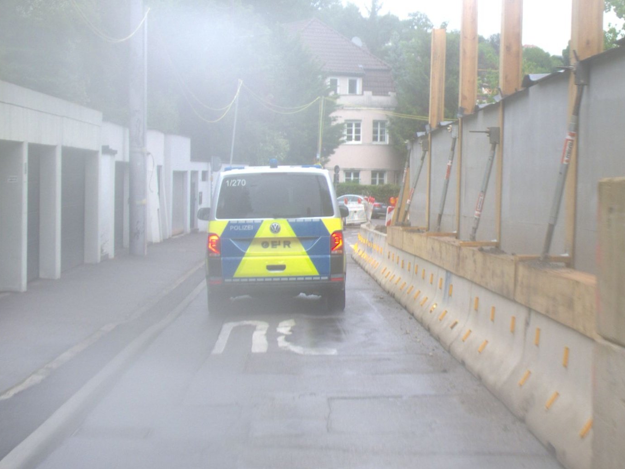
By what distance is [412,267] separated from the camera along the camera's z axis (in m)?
24.4

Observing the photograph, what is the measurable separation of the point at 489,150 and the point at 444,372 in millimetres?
6130

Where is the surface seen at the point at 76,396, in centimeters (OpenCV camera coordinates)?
(-163, 111, 1068)

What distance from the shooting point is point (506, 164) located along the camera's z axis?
53.9 feet

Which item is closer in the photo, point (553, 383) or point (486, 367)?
point (553, 383)

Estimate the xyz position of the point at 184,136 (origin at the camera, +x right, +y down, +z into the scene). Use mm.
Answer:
(-4267, -3234, 51626)

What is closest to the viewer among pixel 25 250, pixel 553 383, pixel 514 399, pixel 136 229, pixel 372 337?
pixel 553 383

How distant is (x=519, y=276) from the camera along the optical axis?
1262 centimetres

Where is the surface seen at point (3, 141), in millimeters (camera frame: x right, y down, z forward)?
(-4542, -1352, 22677)

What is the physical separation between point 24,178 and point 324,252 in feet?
15.3

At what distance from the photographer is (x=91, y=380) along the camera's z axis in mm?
11568

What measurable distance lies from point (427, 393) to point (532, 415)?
1542 mm

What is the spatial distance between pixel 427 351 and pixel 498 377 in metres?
2.20

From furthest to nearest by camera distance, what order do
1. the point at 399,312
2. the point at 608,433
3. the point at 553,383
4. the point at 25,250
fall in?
the point at 25,250, the point at 399,312, the point at 553,383, the point at 608,433

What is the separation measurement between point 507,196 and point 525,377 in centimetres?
565

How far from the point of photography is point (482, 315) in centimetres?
1481

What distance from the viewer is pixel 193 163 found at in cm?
5409

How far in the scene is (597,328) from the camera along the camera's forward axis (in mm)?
9195

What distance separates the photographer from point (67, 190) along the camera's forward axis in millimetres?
26091

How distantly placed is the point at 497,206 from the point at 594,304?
6.77 m

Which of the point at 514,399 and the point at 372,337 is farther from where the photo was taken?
the point at 372,337

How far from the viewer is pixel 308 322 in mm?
17487

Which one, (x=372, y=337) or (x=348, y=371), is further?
(x=372, y=337)
